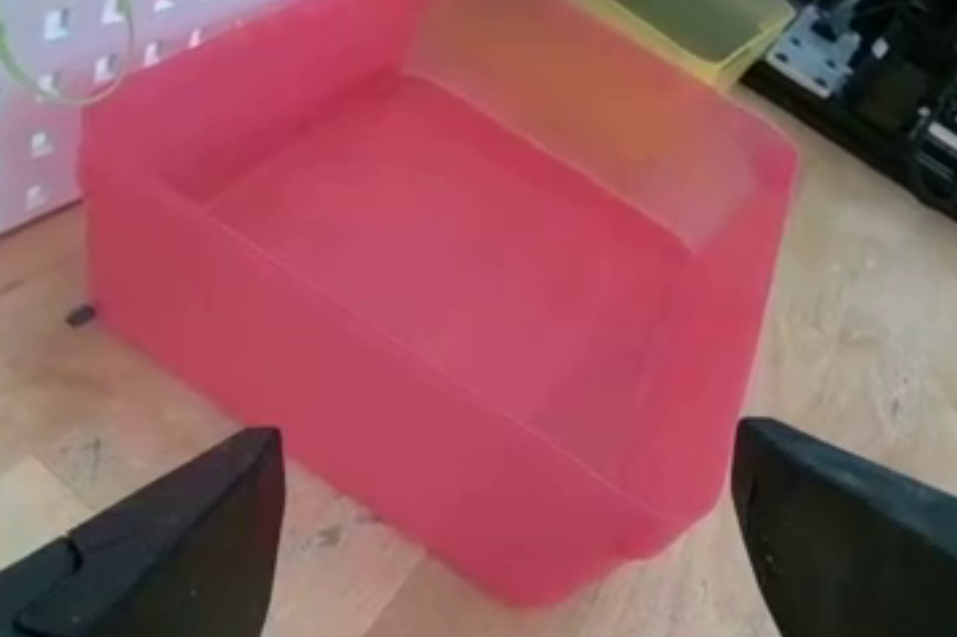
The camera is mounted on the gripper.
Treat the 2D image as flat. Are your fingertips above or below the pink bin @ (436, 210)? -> below
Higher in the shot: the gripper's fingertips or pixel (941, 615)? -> the gripper's fingertips
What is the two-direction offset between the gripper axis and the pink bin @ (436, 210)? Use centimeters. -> 0.6 cm left, 3.3 cm down
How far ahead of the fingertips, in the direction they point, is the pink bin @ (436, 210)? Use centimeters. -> 25.5 cm
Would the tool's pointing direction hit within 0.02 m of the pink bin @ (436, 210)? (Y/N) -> N
